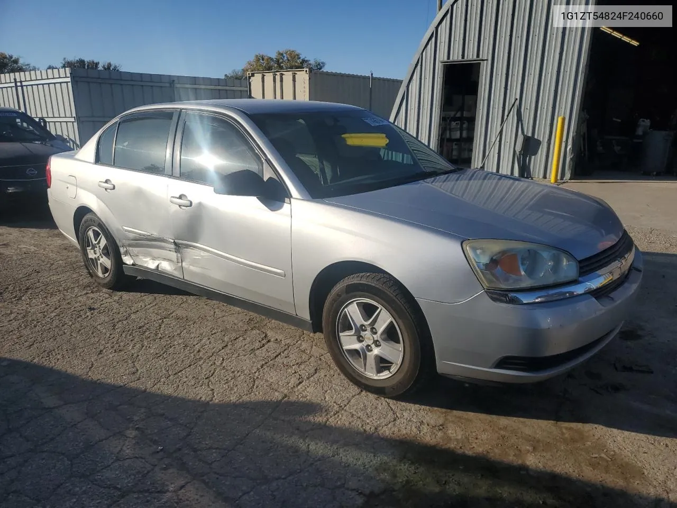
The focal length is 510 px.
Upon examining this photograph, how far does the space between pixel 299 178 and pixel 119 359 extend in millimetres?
1774

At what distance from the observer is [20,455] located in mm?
2547

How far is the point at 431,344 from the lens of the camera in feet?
8.82

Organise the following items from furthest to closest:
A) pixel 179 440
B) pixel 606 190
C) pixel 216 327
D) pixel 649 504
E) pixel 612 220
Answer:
pixel 606 190, pixel 216 327, pixel 612 220, pixel 179 440, pixel 649 504

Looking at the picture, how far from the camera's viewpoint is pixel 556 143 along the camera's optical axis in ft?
31.9

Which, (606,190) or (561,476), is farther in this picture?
(606,190)

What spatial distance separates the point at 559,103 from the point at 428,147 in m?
6.49

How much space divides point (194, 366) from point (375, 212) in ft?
5.36

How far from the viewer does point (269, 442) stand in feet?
8.60

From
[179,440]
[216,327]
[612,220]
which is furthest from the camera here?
[216,327]

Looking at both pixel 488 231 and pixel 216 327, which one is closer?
pixel 488 231

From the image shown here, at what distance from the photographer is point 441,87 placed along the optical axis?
10992 mm

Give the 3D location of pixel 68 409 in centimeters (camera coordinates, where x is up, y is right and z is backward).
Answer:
(-90, -156, -293)

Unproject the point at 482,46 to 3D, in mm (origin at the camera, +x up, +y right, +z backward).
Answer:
(4186, 2906, -10219)

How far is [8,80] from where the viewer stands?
1536 centimetres

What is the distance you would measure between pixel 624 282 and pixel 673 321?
1398mm

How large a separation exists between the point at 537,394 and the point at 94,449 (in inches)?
97.1

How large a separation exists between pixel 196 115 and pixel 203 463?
8.29 ft

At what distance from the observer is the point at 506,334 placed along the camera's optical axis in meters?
2.44

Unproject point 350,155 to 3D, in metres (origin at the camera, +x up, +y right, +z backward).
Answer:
(0.71, 0.09, -3.65)

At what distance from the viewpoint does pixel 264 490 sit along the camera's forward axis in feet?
7.51

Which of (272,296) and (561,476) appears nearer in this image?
(561,476)

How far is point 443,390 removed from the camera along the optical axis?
3.09 m
